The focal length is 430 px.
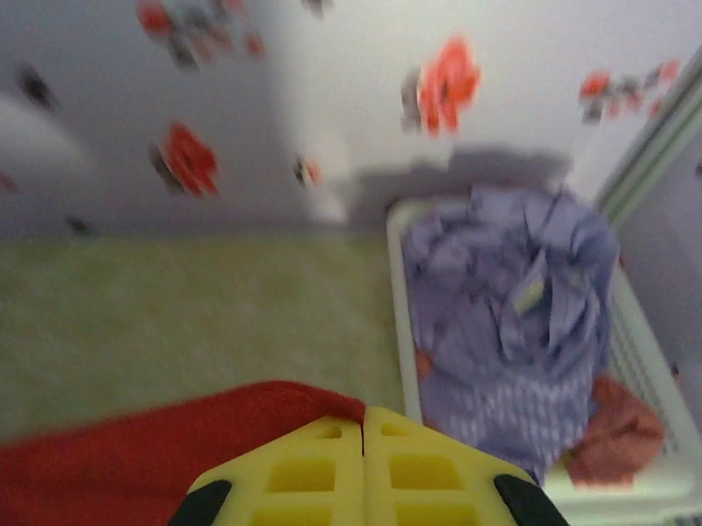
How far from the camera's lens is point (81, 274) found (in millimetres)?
587

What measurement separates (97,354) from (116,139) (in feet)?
0.874

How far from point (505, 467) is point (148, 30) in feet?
1.639

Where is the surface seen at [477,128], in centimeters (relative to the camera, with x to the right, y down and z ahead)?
(15.3, -16.7, 52.7)

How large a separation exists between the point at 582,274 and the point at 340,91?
1.150 feet

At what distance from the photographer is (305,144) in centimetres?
53.9

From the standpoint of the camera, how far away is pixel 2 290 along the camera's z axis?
56.8 centimetres

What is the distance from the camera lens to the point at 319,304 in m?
0.571

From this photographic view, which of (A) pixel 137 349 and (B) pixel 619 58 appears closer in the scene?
(B) pixel 619 58

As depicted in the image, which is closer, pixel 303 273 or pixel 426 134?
pixel 426 134

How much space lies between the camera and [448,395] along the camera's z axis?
441 mm

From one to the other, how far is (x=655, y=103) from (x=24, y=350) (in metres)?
0.822

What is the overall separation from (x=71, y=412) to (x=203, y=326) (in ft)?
0.557

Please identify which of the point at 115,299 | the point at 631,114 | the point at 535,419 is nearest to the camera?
the point at 535,419

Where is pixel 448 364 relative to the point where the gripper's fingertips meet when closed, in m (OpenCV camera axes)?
(0.098, 0.070, 0.361)

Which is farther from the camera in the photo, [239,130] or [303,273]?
[303,273]

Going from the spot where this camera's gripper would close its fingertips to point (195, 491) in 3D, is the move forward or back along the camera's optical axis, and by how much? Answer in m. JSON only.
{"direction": "back", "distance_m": 0.032}

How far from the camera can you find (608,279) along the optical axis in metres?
0.481

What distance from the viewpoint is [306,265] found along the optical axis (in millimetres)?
605

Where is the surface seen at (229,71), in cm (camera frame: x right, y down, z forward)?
(-13.5, -20.8, 46.0)

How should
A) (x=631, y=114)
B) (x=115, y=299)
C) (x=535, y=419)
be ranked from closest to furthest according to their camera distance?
(x=535, y=419) < (x=631, y=114) < (x=115, y=299)

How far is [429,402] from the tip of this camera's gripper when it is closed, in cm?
36.6

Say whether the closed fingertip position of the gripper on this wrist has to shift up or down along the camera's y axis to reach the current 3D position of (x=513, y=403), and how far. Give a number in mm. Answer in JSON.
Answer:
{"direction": "down", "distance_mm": 109}

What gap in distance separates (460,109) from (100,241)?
532 mm

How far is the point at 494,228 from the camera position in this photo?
521mm

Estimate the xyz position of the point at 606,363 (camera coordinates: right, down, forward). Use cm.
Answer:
(27.6, 10.9, 46.4)

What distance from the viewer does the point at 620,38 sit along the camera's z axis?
44.1 cm
